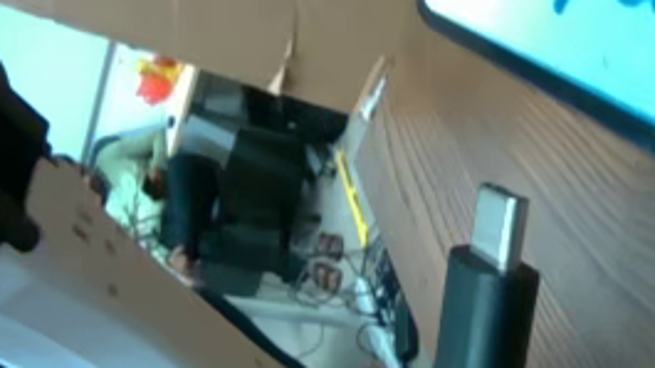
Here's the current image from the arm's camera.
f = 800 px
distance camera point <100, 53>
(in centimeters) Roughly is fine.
The camera is 300 centimeters from point <100, 53>.
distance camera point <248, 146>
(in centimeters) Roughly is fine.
Point <248, 146> sits about 304 centimeters away.
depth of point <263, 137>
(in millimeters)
Estimated at 3075 millimeters.
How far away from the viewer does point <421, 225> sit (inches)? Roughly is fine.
Roughly 28 inches from the viewpoint.
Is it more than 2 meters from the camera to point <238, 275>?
yes
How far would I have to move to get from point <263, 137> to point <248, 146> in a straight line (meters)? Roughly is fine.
~0.07 meters
